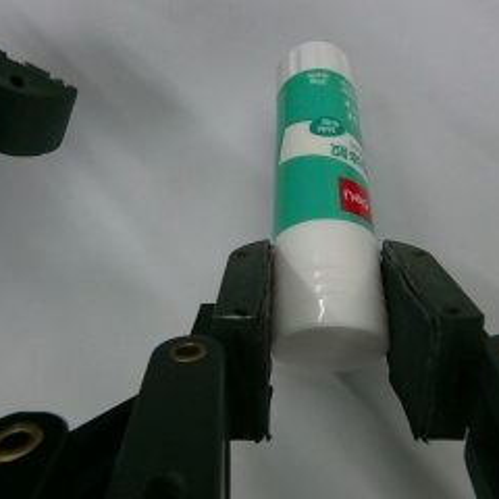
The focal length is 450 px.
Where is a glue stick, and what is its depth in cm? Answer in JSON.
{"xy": [327, 314], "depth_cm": 7.7}
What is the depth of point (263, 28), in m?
0.21
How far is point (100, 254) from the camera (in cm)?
15.6
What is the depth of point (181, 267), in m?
0.15
